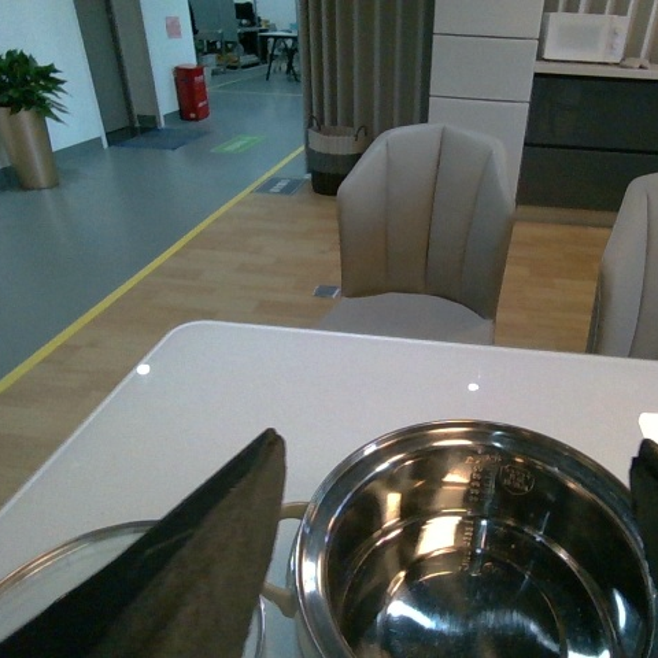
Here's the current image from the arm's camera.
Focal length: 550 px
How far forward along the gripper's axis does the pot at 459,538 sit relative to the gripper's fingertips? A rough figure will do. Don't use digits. Twenty-two centimetres.
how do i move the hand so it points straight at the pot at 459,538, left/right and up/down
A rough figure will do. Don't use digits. Four centimetres right; twenty-nine centimetres down.
